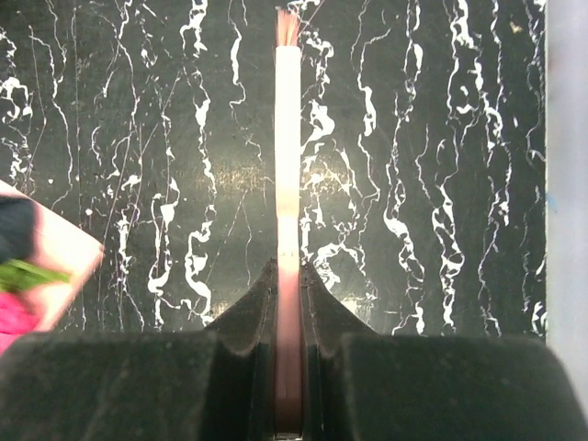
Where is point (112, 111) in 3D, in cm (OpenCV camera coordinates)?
(-18.7, -11.6, 36.7)

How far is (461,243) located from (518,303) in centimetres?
9.9

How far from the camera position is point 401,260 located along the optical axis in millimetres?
396

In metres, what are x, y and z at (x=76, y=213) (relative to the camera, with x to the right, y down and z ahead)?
(-0.224, -0.011, 0.367)

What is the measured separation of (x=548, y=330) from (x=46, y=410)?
1.665 ft

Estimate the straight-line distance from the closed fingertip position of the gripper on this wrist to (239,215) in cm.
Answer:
24.0

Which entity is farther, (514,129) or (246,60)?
(514,129)

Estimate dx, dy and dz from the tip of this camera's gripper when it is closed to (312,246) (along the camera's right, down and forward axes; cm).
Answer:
(2.1, 0.4, 23.9)

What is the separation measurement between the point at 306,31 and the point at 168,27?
5.65 inches

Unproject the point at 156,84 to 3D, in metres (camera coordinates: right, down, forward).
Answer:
(-0.143, -0.144, 0.370)

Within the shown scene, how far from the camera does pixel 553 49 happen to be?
0.404 m

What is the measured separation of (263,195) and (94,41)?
0.232 meters

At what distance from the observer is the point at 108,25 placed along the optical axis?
1.196ft

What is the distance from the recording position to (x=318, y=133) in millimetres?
385

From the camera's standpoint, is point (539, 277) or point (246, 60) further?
point (539, 277)

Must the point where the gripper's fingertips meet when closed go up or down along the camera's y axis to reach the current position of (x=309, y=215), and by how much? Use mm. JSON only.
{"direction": "up", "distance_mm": 29}

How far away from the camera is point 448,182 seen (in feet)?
1.306

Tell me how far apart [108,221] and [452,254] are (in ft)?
1.218

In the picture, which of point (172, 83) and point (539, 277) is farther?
point (539, 277)

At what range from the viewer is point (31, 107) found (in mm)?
361

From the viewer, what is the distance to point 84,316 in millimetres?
371

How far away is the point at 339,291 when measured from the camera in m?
0.392

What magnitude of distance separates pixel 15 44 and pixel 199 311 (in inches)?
12.90

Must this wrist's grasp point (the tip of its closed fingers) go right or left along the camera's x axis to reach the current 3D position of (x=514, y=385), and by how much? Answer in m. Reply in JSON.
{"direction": "right", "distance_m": 0.021}

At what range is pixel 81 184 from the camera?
367 millimetres
